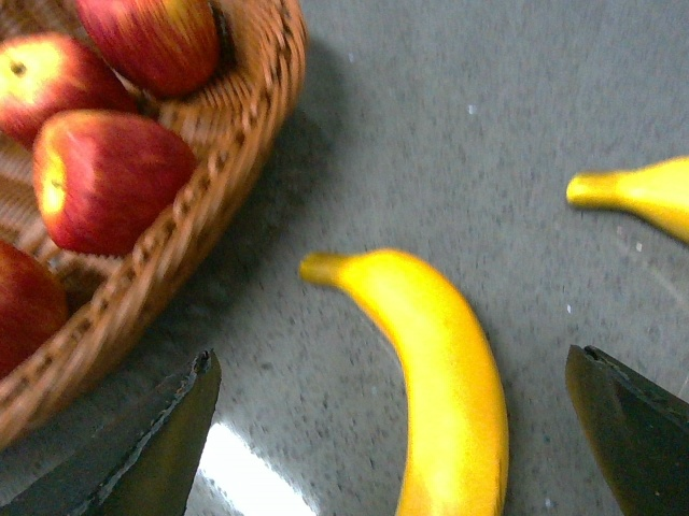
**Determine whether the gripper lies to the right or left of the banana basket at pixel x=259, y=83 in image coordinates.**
right

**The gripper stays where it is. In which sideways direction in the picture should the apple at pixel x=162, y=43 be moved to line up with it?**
right

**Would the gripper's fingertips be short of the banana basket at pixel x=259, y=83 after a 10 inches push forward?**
No.

